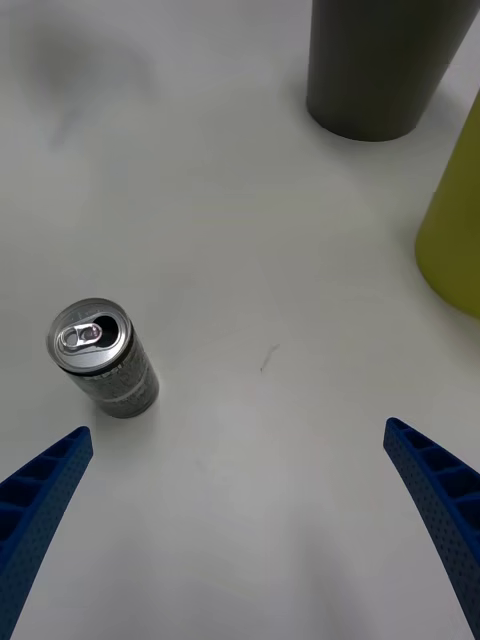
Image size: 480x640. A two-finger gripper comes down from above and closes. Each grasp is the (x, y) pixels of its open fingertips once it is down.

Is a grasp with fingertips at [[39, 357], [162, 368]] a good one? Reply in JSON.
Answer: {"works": true}

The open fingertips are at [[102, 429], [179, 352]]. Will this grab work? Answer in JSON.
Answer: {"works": false, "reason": "slips"}

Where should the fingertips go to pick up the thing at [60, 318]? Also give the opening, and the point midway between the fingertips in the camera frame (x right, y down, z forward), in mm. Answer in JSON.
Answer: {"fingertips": [[52, 385], [149, 326]], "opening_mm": 74, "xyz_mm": [-90, 22, 267]}

